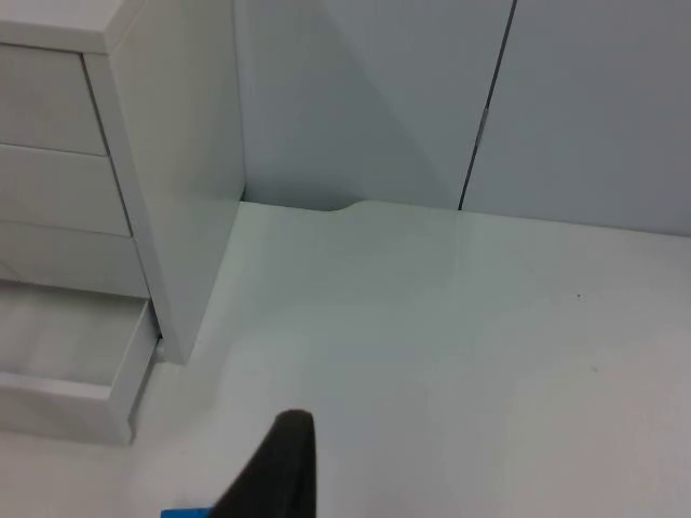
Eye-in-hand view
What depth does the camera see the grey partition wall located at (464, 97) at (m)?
0.654
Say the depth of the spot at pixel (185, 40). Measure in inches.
19.4
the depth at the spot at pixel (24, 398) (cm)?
51.4
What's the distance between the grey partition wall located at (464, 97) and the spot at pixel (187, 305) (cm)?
33.7
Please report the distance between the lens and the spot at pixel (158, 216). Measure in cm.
48.2
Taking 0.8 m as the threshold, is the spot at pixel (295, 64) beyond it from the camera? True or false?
False
